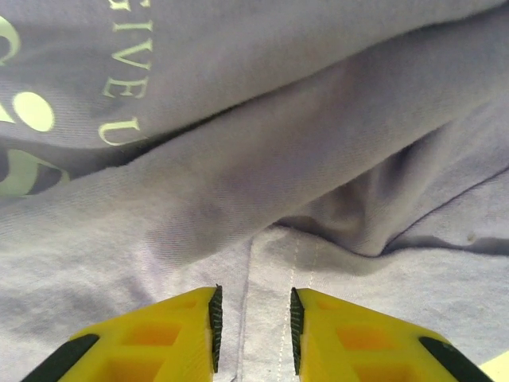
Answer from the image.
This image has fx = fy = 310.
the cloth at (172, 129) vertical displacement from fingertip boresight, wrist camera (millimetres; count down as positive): -48
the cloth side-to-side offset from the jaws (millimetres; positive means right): -24
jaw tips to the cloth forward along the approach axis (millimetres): 17
